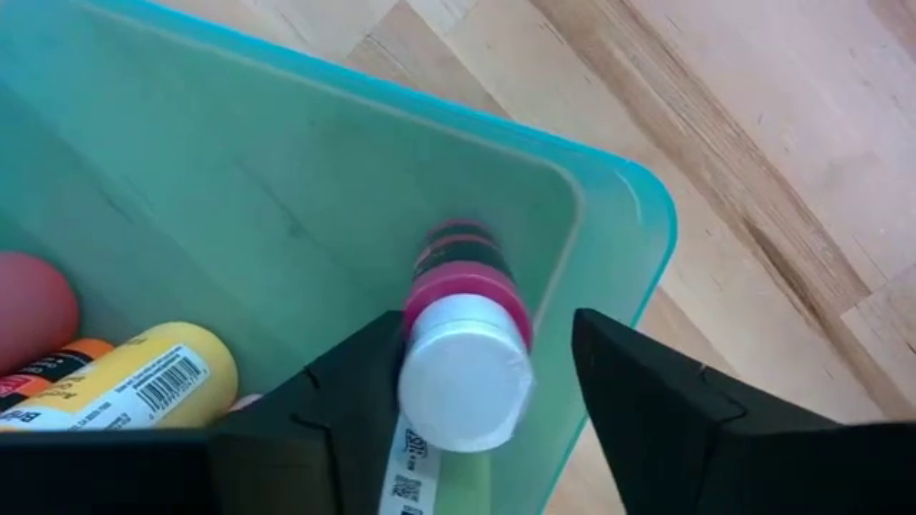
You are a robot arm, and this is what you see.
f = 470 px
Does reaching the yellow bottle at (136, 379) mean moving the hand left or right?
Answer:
Left.
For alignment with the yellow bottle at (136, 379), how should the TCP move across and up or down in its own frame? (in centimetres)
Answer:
Left by 12.0 cm, then down by 4.1 cm.
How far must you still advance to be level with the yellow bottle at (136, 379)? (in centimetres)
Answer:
3.7 cm.
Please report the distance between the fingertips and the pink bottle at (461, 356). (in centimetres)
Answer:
2.0 cm.
